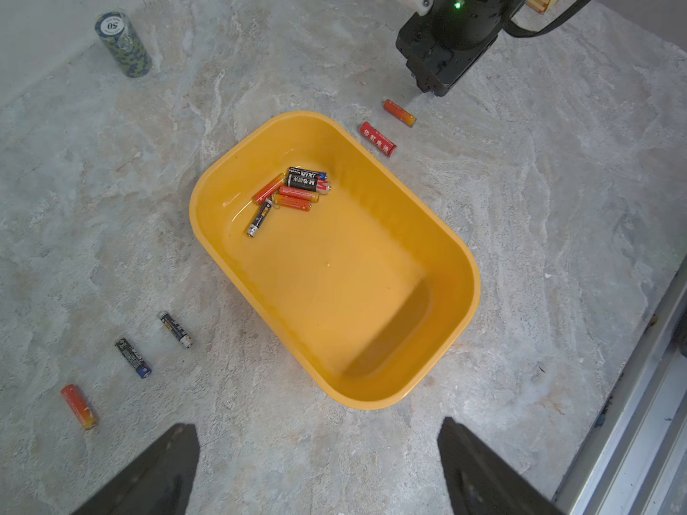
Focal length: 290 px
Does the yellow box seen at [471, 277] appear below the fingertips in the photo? no
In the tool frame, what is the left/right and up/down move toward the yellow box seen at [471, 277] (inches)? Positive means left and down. (-4.8, 1.0)
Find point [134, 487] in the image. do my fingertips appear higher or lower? higher
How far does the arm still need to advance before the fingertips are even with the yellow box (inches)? 5.7
